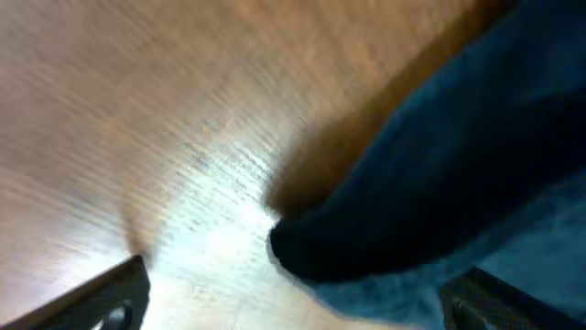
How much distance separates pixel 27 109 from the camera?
0.062m

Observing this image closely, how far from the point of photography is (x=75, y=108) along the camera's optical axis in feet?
0.208

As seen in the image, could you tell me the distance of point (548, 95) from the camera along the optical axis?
0.258 ft

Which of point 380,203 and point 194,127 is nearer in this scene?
point 194,127

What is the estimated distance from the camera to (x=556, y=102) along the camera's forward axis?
0.080 m

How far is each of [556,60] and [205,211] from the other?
100 mm

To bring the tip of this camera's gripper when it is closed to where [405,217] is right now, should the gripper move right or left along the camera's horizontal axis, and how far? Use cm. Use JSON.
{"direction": "right", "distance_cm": 3.7}

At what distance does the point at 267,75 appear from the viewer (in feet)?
0.219

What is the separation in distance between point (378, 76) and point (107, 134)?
65mm

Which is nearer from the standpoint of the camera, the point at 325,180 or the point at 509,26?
the point at 509,26

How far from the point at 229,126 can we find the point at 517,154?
0.084 meters

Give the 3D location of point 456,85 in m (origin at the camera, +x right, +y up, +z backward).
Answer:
(0.041, 0.020, -0.074)

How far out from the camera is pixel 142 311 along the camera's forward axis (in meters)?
0.092

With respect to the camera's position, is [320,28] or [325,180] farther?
[325,180]

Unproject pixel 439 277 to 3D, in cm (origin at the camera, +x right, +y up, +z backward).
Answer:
(4.3, -3.3, -8.8)

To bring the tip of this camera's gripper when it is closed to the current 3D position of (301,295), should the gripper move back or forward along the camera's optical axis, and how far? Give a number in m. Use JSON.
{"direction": "forward", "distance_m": 0.035}

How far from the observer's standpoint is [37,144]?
6.7 cm

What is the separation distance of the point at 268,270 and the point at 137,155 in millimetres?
65

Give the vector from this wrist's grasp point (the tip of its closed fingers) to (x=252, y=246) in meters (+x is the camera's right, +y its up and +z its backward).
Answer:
(-0.013, 0.006, -0.007)

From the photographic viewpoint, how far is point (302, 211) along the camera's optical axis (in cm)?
9.6

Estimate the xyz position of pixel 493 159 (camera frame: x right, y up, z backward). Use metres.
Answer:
(0.059, 0.002, -0.088)

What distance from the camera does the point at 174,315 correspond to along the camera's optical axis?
12.1 centimetres

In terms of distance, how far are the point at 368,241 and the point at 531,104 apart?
60 mm

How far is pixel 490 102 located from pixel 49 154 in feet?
0.362

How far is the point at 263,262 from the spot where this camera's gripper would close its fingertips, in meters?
0.018
